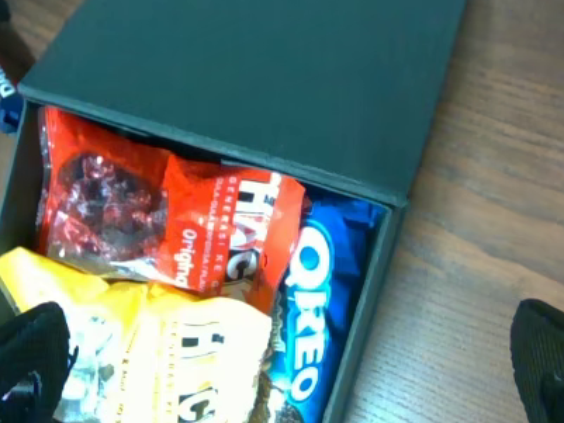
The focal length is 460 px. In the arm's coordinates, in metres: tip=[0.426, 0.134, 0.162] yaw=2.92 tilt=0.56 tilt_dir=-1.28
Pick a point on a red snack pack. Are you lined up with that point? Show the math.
Red snack pack: at (161, 217)
Spot straight below the gripper: (364, 255)
Offset right in the picture ≈ -0.102 m
Offset up in the picture ≈ 0.018 m
Picture right, in the arm's axes = (cos(yaw), sin(yaw)) = (cos(2.92), sin(2.92)) = (-0.976, 0.220)
Picture up, in the arm's axes = (-sin(yaw), cos(yaw)) = (-0.220, -0.976)
Move = offset right * picture right + offset up * picture up = -0.102 * (-0.976, 0.220) + 0.018 * (-0.220, -0.976) = (0.096, -0.040) m
Target = tip + move = (0.426, 0.134) + (0.096, -0.040) = (0.522, 0.094) m
Distance to move = sqrt(0.096^2 + (-0.040)^2) = 0.104 m
Lined up (within 0.02 m)? 0.104 >= 0.02, so no
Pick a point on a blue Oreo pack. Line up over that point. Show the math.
Blue Oreo pack: at (322, 280)
Spot straight below the gripper: (364, 255)
Offset right in the picture ≈ -0.019 m
Offset up in the picture ≈ -0.011 m
Picture right, in the arm's axes = (cos(yaw), sin(yaw)) = (cos(2.92), sin(2.92)) = (-0.976, 0.220)
Picture up, in the arm's axes = (-sin(yaw), cos(yaw)) = (-0.220, -0.976)
Move = offset right * picture right + offset up * picture up = -0.019 * (-0.976, 0.220) + (-0.011) * (-0.220, -0.976) = (0.021, 0.007) m
Target = tip + move = (0.426, 0.134) + (0.021, 0.007) = (0.447, 0.141) m
Distance to move = sqrt(0.021^2 + 0.007^2) = 0.022 m
Lined up before the move (within 0.02 m)? 0.022 >= 0.02, so no
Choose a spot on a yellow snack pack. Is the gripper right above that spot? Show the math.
Yellow snack pack: at (169, 346)
Spot straight below the gripper: (364, 255)
Offset right in the picture ≈ -0.087 m
Offset up in the picture ≈ -0.042 m
Picture right, in the arm's axes = (cos(yaw), sin(yaw)) = (cos(2.92), sin(2.92)) = (-0.976, 0.220)
Picture up, in the arm's axes = (-sin(yaw), cos(yaw)) = (-0.220, -0.976)
Move = offset right * picture right + offset up * picture up = -0.087 * (-0.976, 0.220) + (-0.042) * (-0.220, -0.976) = (0.094, 0.022) m
Target = tip + move = (0.426, 0.134) + (0.094, 0.022) = (0.520, 0.156) m
Distance to move = sqrt(0.094^2 + 0.022^2) = 0.097 m
Lined up (within 0.02 m)? 0.097 >= 0.02, so no
